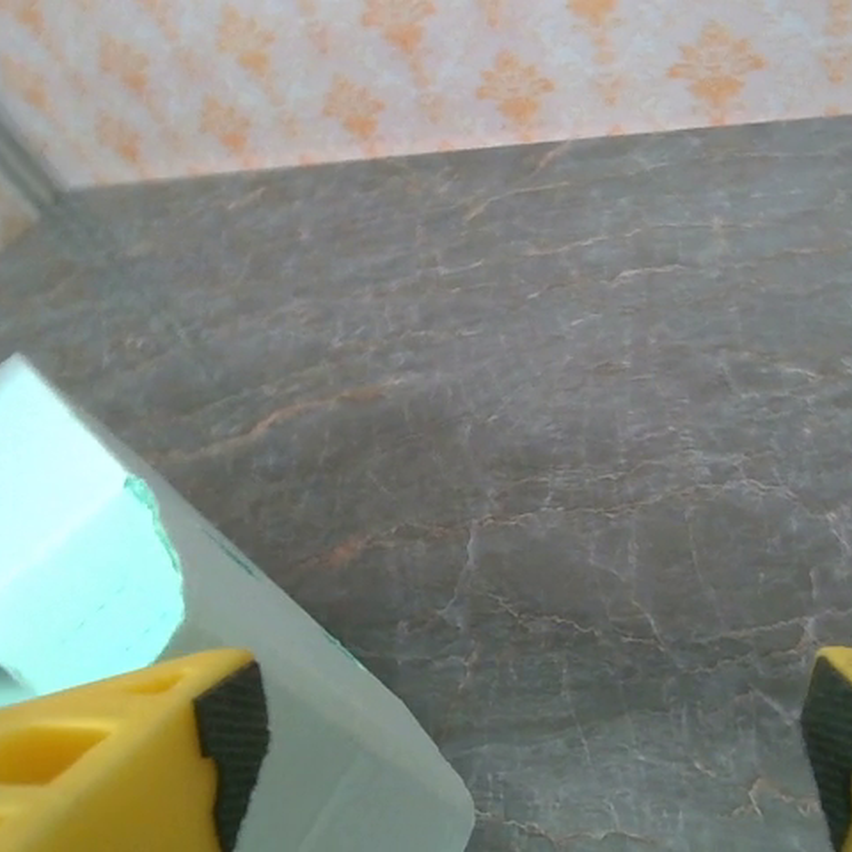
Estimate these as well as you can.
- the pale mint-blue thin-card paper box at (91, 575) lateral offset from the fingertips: left 9 cm
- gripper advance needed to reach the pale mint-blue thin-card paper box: 4 cm
